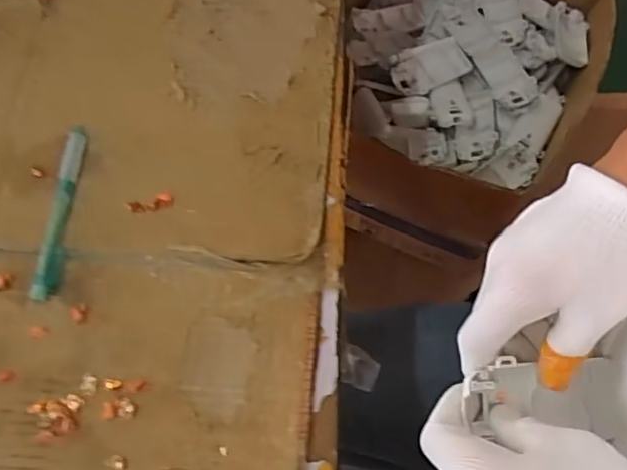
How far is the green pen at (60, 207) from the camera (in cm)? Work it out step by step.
Edge pixels: (82, 129), (42, 301)
True size across the view ≈ 12.1 cm
Apparent size = √((82 - 42)² + (301 - 129)²) = 177 px
Focal length ≈ 600 px
Depth = focal length × true size / apparent size = 600 × 12.1 / 177 = 41.0 cm
